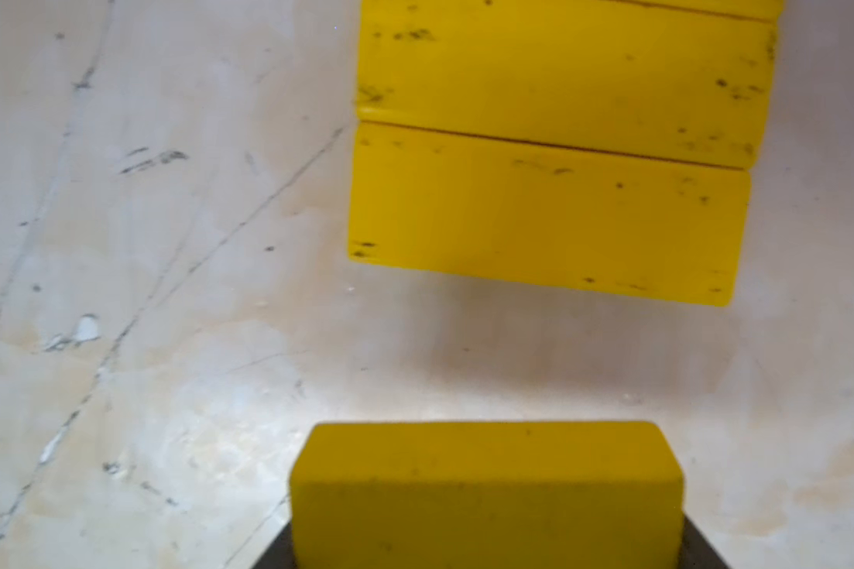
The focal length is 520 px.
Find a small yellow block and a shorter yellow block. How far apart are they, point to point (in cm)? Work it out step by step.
Small yellow block: at (479, 58), depth ≈ 11.7 cm
Shorter yellow block: at (475, 207), depth ≈ 12.2 cm
Difference in the image plane ≈ 3.1 cm
Depth difference = 12.2 - 11.7 = 0.5 cm
Straight-line distance = sqrt(difference in the image plane^2 + depth difference^2) = sqrt(3.1^2 + 0.5^2) = 3.1 cm
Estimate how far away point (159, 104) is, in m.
0.129
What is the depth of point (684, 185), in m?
0.121
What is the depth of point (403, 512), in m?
0.080
